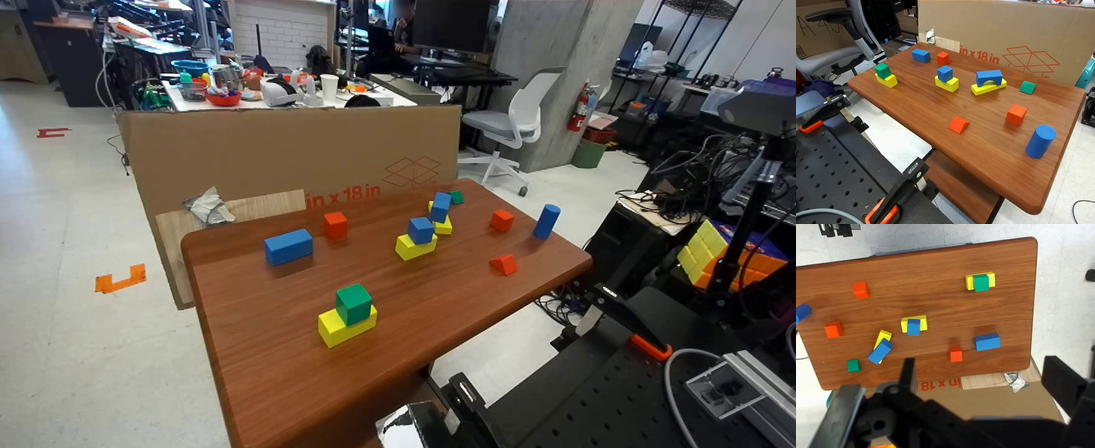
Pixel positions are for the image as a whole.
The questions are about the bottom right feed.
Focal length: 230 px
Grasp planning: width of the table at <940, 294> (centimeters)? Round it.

I'd put it at 34cm.

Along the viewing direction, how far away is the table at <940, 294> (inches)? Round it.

Its depth is about 22in.

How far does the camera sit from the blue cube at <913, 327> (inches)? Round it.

20in, roughly.

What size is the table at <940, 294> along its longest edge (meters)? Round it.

Best guess, 0.59m.

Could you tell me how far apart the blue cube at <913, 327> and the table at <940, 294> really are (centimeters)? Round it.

Around 11cm, point to point.

